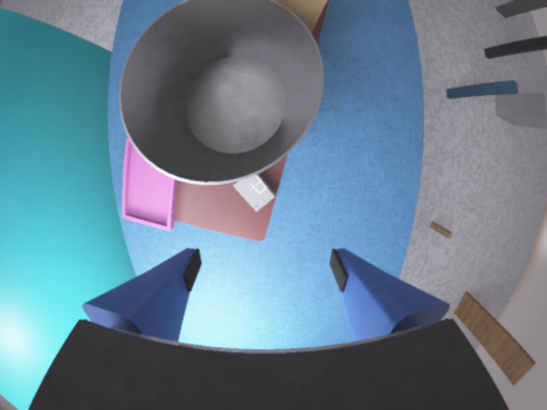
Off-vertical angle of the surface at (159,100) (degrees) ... 7°
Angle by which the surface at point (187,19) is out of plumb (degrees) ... 6°
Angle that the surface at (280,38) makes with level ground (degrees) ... 83°
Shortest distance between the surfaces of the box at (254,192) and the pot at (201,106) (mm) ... 24 millimeters
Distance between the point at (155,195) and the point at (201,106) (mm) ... 184 millimeters
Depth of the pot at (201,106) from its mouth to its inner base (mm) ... 159 millimeters
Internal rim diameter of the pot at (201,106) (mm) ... 211 millimeters
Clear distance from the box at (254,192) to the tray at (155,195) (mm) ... 104 millimeters
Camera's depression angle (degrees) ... 73°
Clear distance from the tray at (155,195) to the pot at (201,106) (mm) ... 23 millimeters
